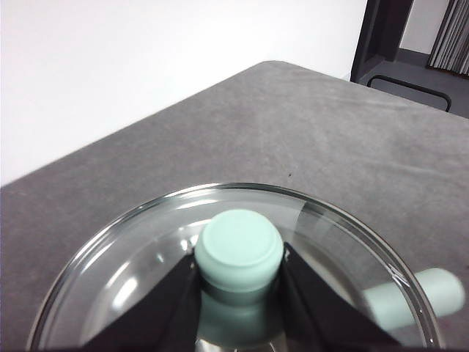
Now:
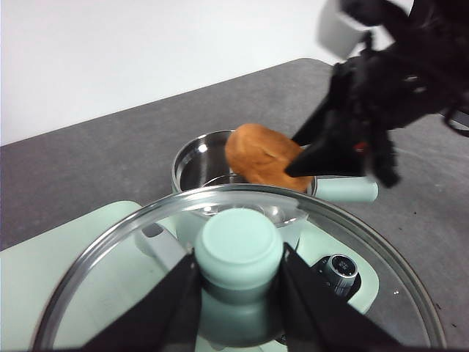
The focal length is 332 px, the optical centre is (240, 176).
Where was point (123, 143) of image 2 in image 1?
[31, 230]
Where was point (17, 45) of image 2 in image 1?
out of view
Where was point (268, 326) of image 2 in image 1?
on the gripper
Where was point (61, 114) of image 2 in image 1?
out of view
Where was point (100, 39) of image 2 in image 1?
out of view
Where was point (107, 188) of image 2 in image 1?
[4, 324]
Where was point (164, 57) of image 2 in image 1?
[81, 88]
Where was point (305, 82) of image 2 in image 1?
[275, 92]
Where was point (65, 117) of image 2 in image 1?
out of view
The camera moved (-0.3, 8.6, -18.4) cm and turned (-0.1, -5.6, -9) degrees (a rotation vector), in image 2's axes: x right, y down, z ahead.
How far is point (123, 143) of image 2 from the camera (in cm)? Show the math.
Match in image 1: (31, 230)
Lens distortion: small
With the camera's turn undone = (31, 230) rotated by (0.1, 5.6, 9) degrees = (68, 197)
Parallax in x = 68 - 123 = -55 px
Pixels from centre = 68 - 240 = -172 px
Depth = (focal length * move right - pixels from centre * move ahead) / parallax = (332 * (-0.3) - (-172) * (-18.4)) / (-55) = (-99.6 - 3164.8) / (-55) = -3264.4 / (-55) = 59.4 cm
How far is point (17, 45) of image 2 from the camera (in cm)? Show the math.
Match in image 1: out of view, so can't triangulate
Estimated depth ≈ 50.0 cm
